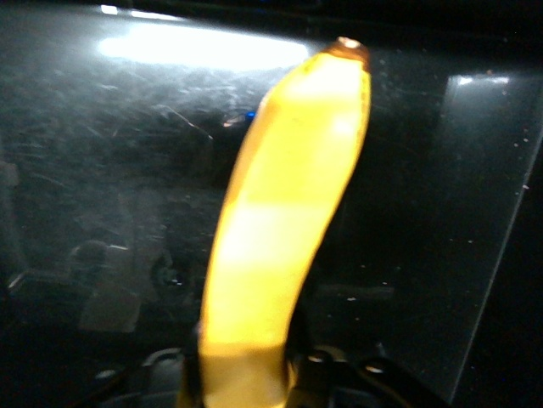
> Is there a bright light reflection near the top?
Yes, a bright white reflection shows near the top left.
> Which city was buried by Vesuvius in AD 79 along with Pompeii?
Herculaneum was also buried by the eruption of Vesuvius in AD 79.
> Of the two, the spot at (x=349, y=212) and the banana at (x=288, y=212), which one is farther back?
the spot at (x=349, y=212)
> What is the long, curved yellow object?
A banana
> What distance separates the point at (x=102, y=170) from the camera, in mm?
130 mm
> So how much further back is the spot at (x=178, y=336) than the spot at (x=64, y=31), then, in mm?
43 mm
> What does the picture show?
A banana held upright by a dark gripper in front of a dark, shiny, scratched surface with bright reflections.
